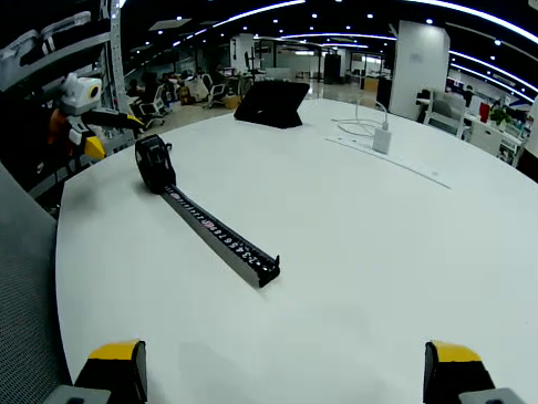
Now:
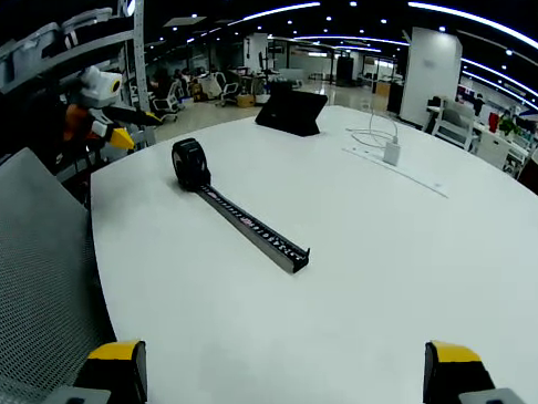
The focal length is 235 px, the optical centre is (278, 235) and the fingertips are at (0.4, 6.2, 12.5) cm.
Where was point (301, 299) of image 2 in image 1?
[269, 315]
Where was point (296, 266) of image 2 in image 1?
[263, 278]
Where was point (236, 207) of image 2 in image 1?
[198, 208]
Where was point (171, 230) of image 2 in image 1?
[128, 237]
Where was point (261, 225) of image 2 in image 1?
[224, 228]
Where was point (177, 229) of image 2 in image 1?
[135, 236]
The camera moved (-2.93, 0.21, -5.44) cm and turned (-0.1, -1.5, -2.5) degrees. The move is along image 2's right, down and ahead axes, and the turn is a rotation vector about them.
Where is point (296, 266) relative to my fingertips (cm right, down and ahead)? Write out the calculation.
Same point in image 1: (263, 278)
Lens distortion: small
With the camera's turn undone = (263, 278) rotated by (0.1, 1.5, 2.5) degrees = (267, 277)
Parallax in x = 267 - 296 = -29 px
Pixels from centre = 267 - 278 = -11 px
Depth = (focal length × move right - pixels from centre × move ahead) / parallax = (235 × (-2.93) - (-11) × (-5.44)) / (-29) = (-688.55 - 59.84) / (-29) = -748.39 / (-29) = 25.8 cm
Right of the camera = (x - centre x) × depth / focal length = (296 - 278) × 25.8 / 235 = 2.0 cm
Down from the camera = (y - centre y) × depth / focal length = (266 - 235) × 25.8 / 235 = 3.4 cm
Offset = (right, down, depth) - fingertips = (2.0, 3.4, 25.8) - (0.4, 6.2, 12.5) = (1.6, -2.8, 13.3) cm
Would closing now pinch that exact spot? no
